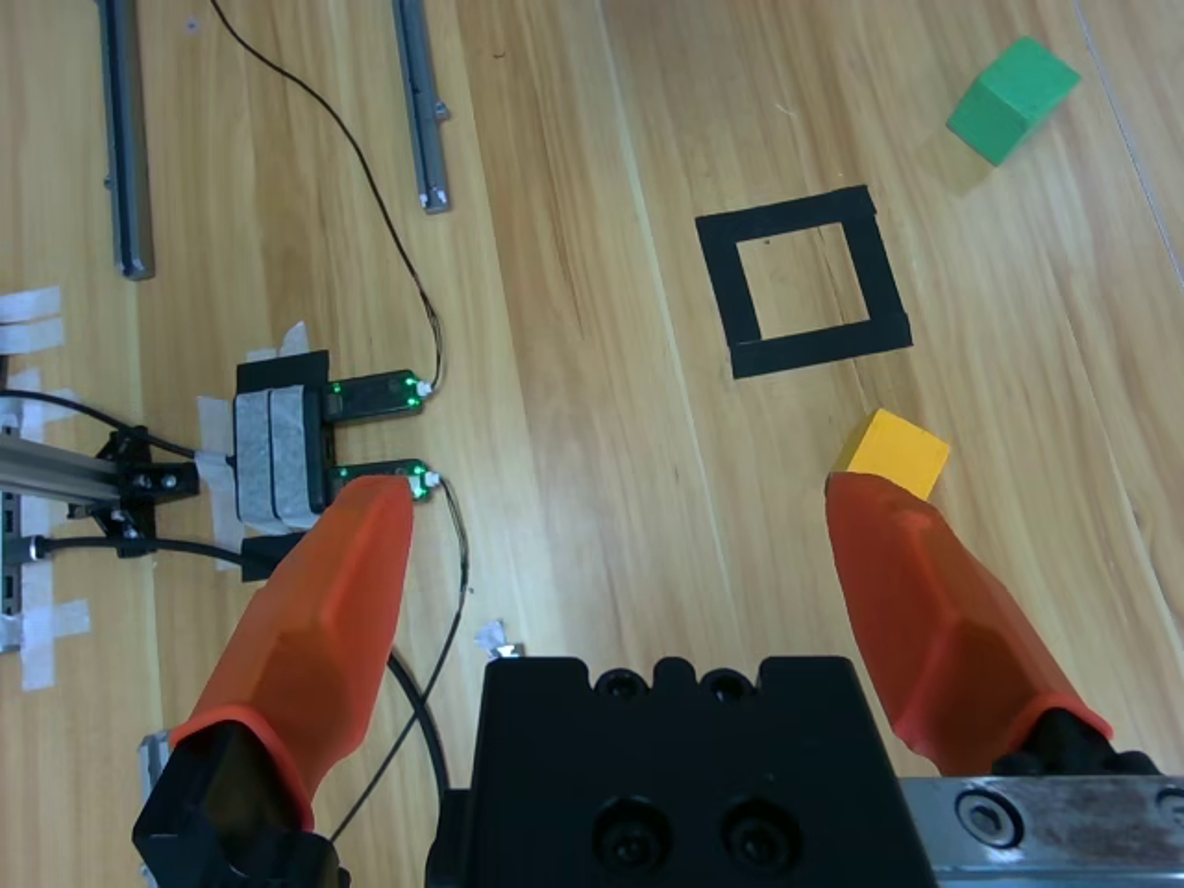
What's the range from the camera to the green cube at x=1011, y=102? Report lengths in centimeters. Round it.
Answer: 38
Ignore everything else; how wide is the black tape square at x=800, y=217? Report lengths in centimeters. Round it.
Answer: 10
How far would I have to move to get from the black tape square at x=800, y=217 to the green cube at x=1011, y=102 in a straight line? Report lengths in centimeters. Round it.
Answer: 12
Quick one: the black tape square at x=800, y=217 or the yellow cube at x=898, y=454, which is farther out from the camera?
Answer: black tape square
